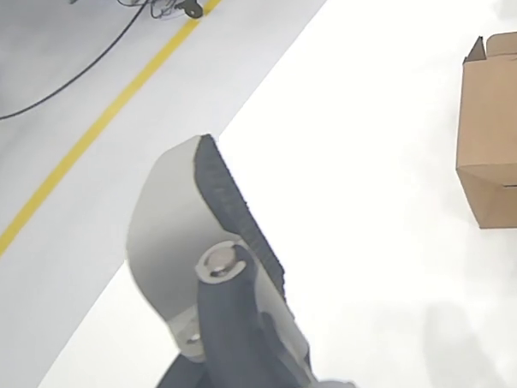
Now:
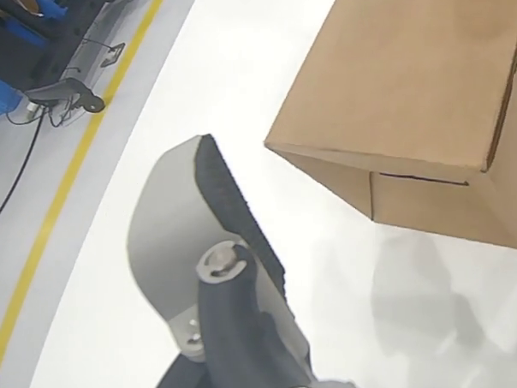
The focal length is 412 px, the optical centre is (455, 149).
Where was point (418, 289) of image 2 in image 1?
[443, 230]
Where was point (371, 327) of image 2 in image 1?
[407, 243]
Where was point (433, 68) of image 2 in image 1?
[501, 106]
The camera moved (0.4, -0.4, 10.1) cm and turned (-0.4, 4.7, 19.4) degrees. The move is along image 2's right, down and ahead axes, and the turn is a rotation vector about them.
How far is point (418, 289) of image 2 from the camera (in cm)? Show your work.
Same point in image 1: (443, 230)
Lens distortion: small
With the camera's turn undone = (443, 230) rotated by (0.4, -4.7, -19.4) degrees = (437, 232)
Shift in y = 232 - 289 = -57 px
Pixels from centre = 232 - 149 = 83 px
Depth = (focal length · move down - pixels from centre · move ahead) / shift = (412 · (-0.4) - 83 · 10.1) / (-57) = (-164.8 - 838.3) / (-57) = -1003.1 / (-57) = 17.6 cm
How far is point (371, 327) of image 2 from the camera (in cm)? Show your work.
Same point in image 1: (407, 243)
Lens distortion: small
With the camera's turn undone = (407, 243) rotated by (0.4, -4.7, -19.4) degrees = (407, 257)
Shift in y = 257 - 327 = -70 px
Pixels from centre = 257 - 149 = 108 px
Depth = (focal length · move down - pixels from centre · move ahead) / shift = (412 · (-0.4) - 108 · 10.1) / (-70) = (-164.8 - 1090.8) / (-70) = -1255.6 / (-70) = 17.9 cm
